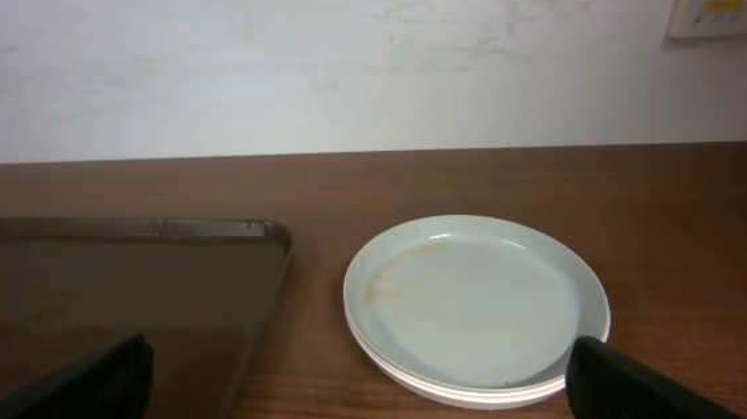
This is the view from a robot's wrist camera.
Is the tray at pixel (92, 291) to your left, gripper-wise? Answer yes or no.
Yes
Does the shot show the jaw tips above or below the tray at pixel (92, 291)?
In the shot, the jaw tips are below the tray at pixel (92, 291).
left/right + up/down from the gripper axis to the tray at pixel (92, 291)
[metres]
In the end effector's frame, pointing the fingers straight at the tray at pixel (92, 291) calls for a shift of 0.239 m to the left and 0.166 m down.
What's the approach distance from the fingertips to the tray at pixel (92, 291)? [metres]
The along-axis distance from the fingertips to the tray at pixel (92, 291) works out to 0.243 m.
